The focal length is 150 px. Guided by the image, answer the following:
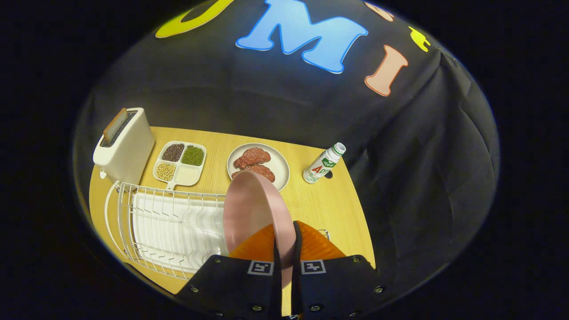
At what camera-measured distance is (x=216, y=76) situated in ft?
0.996

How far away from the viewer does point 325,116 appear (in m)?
0.522

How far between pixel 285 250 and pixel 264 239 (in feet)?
0.071

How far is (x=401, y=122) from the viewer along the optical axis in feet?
1.902

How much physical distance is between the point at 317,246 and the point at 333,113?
0.541 m

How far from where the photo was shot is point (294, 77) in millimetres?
361

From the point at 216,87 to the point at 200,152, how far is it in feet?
0.775

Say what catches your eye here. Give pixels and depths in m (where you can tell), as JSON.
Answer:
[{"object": "white wire dish rack", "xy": [168, 226]}, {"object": "small white bottle", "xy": [323, 163], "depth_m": 0.420}, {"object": "cream toaster", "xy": [126, 144]}, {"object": "four-part tray", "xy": [180, 163], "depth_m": 0.330}, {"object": "pink plate", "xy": [251, 214], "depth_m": 0.214}, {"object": "wooden table", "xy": [328, 209], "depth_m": 0.470}]

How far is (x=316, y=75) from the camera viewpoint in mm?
361

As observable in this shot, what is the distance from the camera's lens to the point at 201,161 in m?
0.372

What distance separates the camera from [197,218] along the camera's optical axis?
0.278 metres

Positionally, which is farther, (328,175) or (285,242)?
(328,175)

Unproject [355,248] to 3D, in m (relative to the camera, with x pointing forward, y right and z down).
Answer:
(0.402, 0.241, 0.340)

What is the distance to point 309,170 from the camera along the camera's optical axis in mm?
470

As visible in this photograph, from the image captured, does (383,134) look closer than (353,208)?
No

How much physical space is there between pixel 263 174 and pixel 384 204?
694 mm

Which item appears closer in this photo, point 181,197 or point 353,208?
point 181,197

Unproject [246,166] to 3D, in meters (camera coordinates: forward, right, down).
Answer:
(0.427, -0.128, 0.001)
